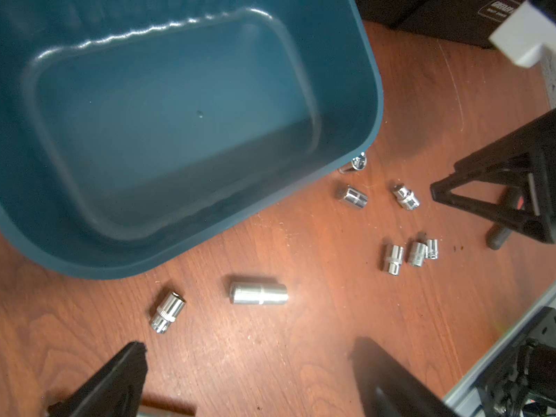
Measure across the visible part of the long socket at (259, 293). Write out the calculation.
True size ≈ 5.0 cm
Edge pixels: (229, 292), (288, 294)
Apparent size = √((288 - 229)² + (294 - 292)²) = 59 px
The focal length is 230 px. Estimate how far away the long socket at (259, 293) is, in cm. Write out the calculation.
Depth = focal length × true size / apparent size = 230 × 5.0 / 59 = 19.5 cm
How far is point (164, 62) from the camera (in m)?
0.185
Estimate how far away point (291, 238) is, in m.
0.221
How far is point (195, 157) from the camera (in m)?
0.190
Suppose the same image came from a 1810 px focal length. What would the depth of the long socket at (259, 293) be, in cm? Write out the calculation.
Depth = focal length × true size / apparent size = 1810 × 5.0 / 59 = 153.4 cm
